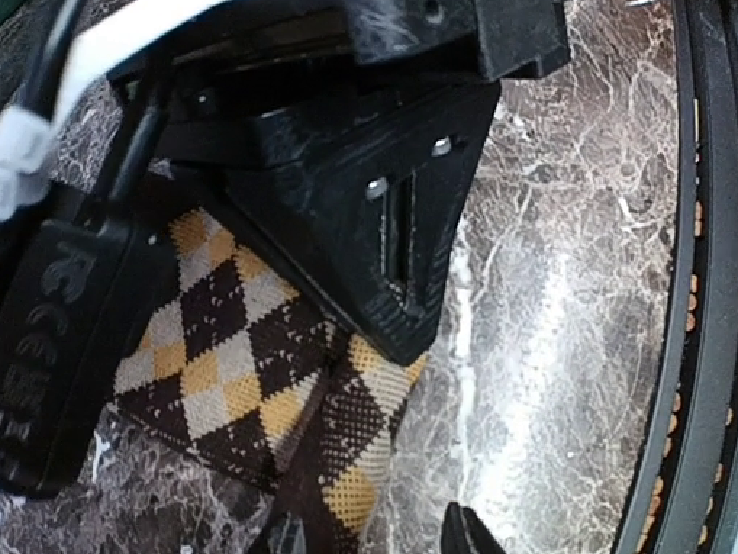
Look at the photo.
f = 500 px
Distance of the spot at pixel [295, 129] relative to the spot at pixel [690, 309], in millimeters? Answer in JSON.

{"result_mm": 180}

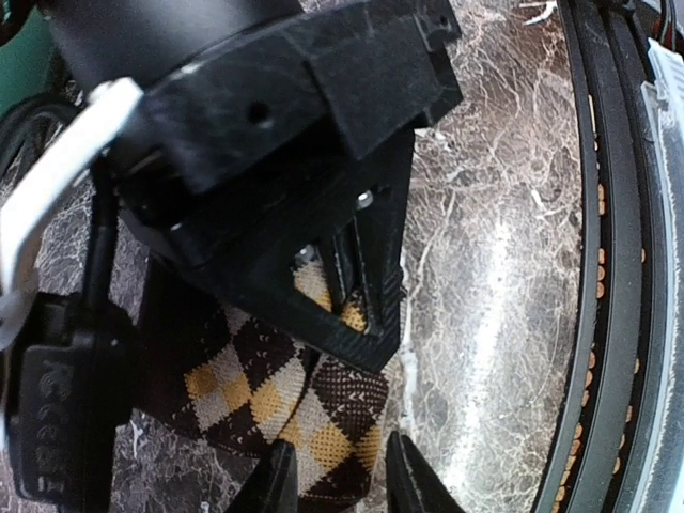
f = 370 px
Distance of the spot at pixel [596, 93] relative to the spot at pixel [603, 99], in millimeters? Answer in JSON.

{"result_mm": 6}

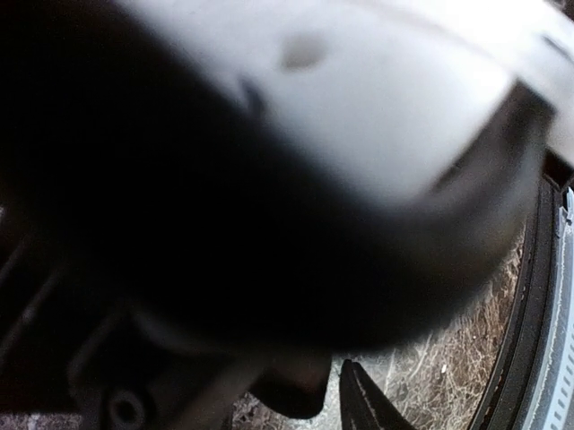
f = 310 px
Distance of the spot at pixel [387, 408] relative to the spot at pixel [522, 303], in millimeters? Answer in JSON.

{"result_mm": 203}

